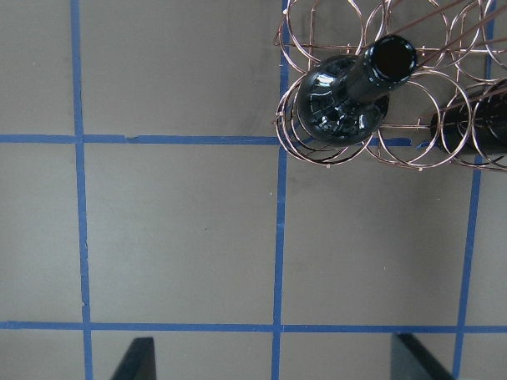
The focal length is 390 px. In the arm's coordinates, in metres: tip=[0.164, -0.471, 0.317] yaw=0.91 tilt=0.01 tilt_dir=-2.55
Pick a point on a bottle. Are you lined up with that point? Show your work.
Bottle: at (342, 93)
Where the gripper would land: (254, 224)
Offset right in the image ≈ 0.059 m
Offset up in the image ≈ 0.122 m
Image right, in the arm's axes = (cos(yaw), sin(yaw)) = (cos(0.91), sin(0.91)) = (0.614, 0.790)
Image up, in the arm's axes = (-sin(yaw), cos(yaw)) = (-0.790, 0.614)
Move = offset right × image right + offset up × image up = 0.059 × (0.614, 0.790) + 0.122 × (-0.790, 0.614) = (-0.060, 0.122) m
Goal = tip + move = (0.164, -0.471) + (-0.060, 0.122) = (0.104, -0.349) m
Length of the move = √((-0.060)² + 0.122²) = 0.136 m
Lined up (within 0.02 m)? 0.136 ≥ 0.02, so no
